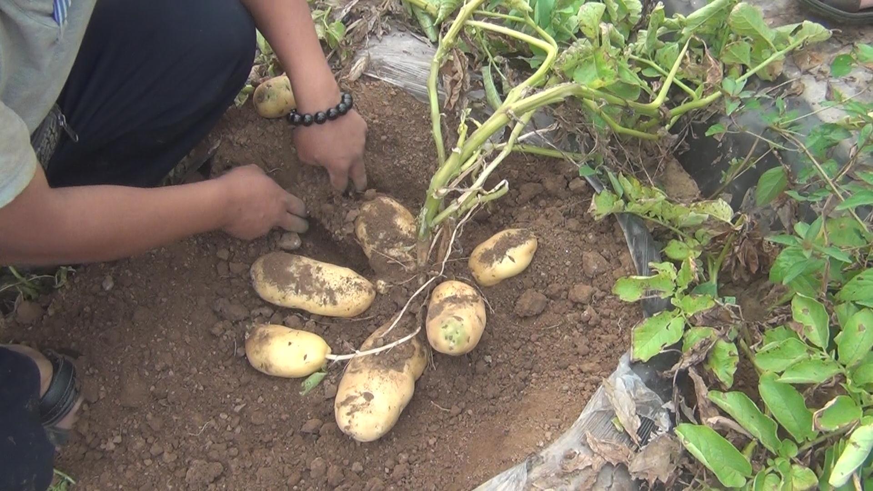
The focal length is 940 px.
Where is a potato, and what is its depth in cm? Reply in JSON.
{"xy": [379, 383], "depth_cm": 91.6}
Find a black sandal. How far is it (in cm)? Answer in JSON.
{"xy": [59, 397], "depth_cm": 95.6}
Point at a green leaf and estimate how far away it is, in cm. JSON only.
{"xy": [715, 453], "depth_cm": 84.3}
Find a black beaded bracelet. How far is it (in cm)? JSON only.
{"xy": [323, 114], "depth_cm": 101.3}
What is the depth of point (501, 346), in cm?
97.5
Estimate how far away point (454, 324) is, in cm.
91.4
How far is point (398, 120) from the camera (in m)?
1.098
